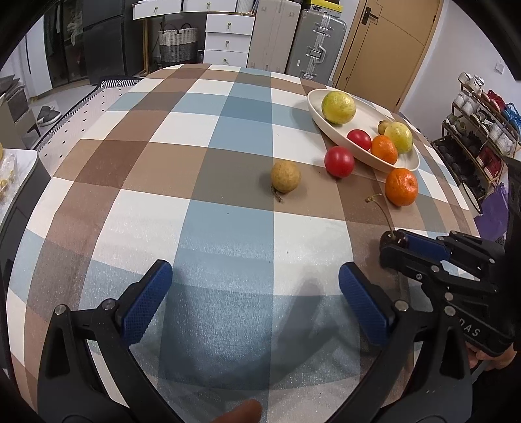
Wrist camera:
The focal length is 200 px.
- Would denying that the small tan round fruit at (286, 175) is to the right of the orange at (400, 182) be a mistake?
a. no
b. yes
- a
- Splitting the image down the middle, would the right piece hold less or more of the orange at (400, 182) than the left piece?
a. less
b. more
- b
